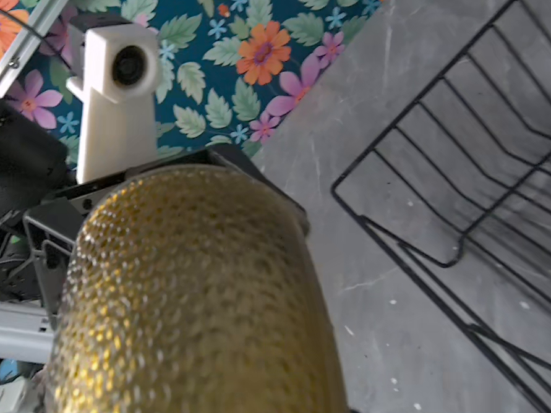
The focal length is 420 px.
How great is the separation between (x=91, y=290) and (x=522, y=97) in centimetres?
49.4

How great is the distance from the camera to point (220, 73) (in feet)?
2.381

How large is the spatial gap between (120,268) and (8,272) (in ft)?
0.957

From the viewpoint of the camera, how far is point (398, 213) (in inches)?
19.37

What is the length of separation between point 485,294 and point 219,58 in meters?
0.519

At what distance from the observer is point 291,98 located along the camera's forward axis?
80.3cm

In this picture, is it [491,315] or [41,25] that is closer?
[491,315]

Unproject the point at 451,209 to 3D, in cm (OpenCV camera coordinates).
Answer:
(16.7, 0.3, 45.6)

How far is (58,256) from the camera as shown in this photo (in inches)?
7.37

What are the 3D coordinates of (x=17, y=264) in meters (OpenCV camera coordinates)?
(-0.203, 0.043, 0.296)

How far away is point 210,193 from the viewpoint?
0.303 ft

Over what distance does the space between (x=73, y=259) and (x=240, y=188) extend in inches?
1.58

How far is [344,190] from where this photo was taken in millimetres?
561

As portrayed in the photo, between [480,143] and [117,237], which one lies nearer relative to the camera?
[117,237]

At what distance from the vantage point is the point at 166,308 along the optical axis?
71 mm

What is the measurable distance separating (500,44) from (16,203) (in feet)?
1.725

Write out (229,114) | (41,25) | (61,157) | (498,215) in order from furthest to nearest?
1. (229,114)
2. (41,25)
3. (498,215)
4. (61,157)

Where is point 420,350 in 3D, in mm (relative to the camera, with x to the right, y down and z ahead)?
(122, 120, 407)

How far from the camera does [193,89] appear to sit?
28.27 inches

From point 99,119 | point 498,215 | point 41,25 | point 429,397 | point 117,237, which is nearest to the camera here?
point 117,237

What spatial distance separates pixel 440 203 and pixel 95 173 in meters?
0.358

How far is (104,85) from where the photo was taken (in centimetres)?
19.5
